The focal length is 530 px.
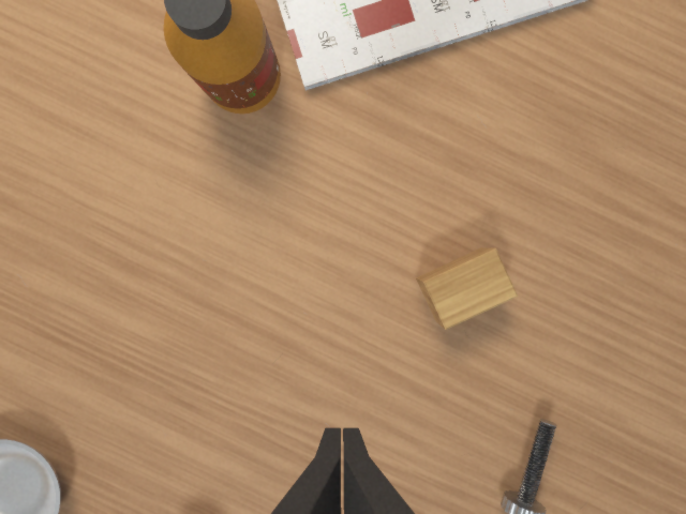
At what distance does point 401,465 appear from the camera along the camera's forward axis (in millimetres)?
376

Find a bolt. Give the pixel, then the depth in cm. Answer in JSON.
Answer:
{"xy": [532, 474], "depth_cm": 35.7}

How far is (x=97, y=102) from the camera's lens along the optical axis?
0.369 metres

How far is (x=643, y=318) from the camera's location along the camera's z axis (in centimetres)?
37.3

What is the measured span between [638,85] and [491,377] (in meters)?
0.230

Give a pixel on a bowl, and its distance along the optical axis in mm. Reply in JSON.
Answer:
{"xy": [27, 481], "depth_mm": 373}

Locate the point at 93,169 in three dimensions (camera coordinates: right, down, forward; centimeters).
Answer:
(-17.6, -6.2, 37.0)

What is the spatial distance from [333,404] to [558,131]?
0.820 feet

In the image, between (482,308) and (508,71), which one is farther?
(508,71)

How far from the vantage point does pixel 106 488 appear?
377 millimetres

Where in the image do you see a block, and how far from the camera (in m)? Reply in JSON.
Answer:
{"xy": [466, 287], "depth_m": 0.334}

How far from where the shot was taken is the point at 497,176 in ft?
1.214

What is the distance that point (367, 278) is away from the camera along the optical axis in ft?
1.221

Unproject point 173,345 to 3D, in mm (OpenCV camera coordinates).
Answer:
(-121, 63, 374)

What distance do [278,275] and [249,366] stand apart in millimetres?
68

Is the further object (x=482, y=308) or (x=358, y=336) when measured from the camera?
(x=358, y=336)

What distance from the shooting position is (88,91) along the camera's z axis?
369 millimetres

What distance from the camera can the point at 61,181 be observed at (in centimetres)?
37.1

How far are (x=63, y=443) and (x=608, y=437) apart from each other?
1.277ft

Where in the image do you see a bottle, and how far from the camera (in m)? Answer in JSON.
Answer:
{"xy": [224, 50], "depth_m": 0.276}

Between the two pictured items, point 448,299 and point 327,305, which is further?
point 327,305
